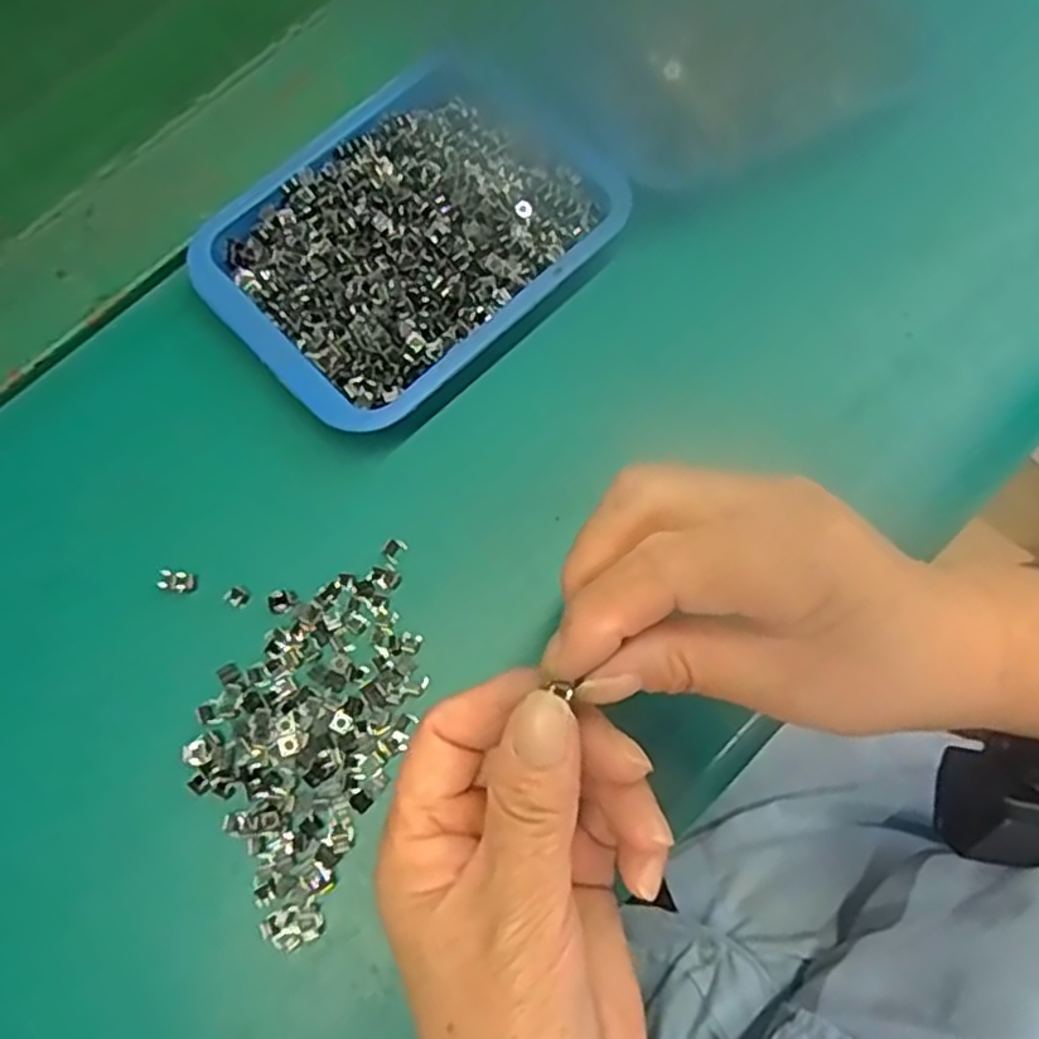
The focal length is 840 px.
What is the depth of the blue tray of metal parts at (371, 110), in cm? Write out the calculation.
Edges: (259, 359), (548, 114)
Real span: about 15.4 cm
Span in the image = sqrt((548 - 259)^2 + (359 - 114)^2) = 379 px
Distance = focal length * real span / span in the image = 840 * 15.4 / 379 = 34.1 cm
